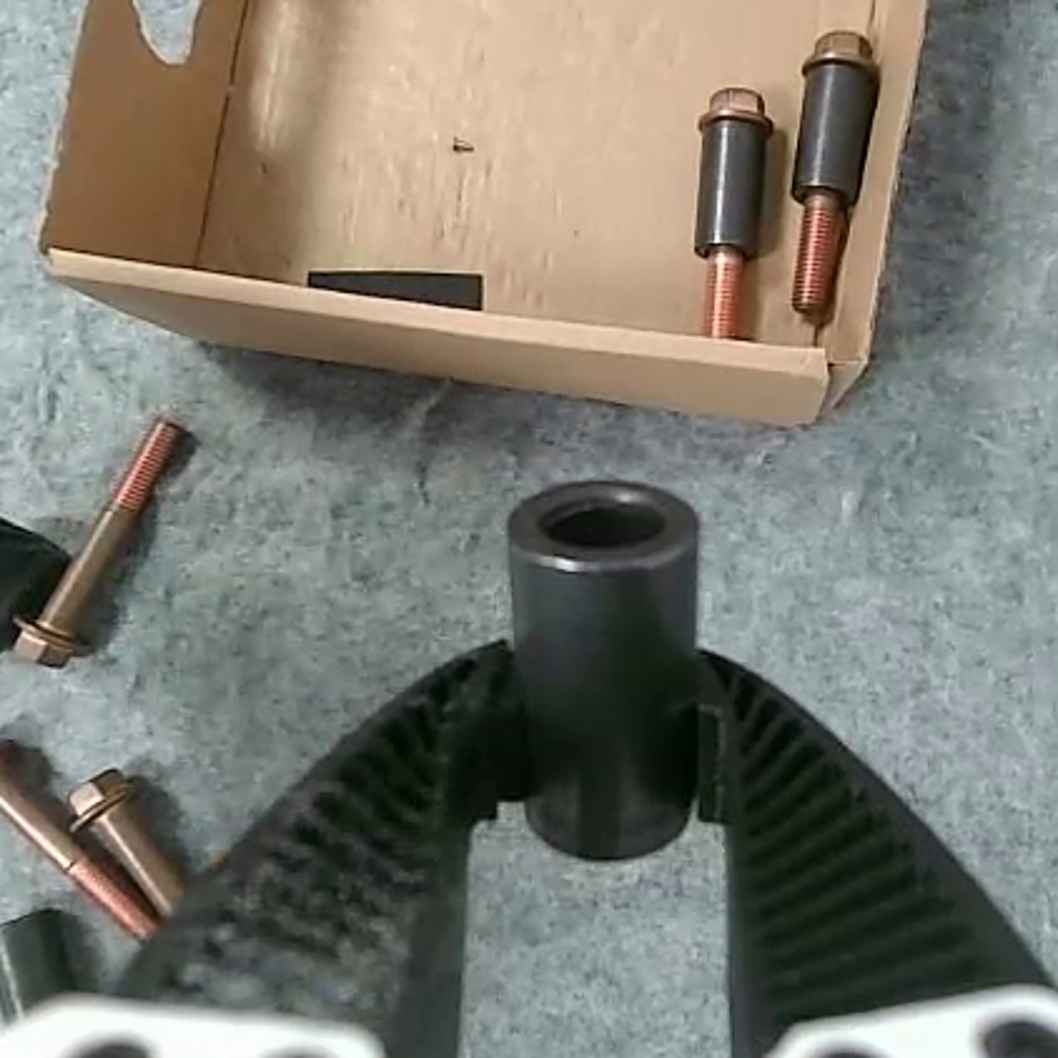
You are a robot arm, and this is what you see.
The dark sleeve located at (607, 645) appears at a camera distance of 0.12 m.
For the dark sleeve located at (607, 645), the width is 0.02 m.
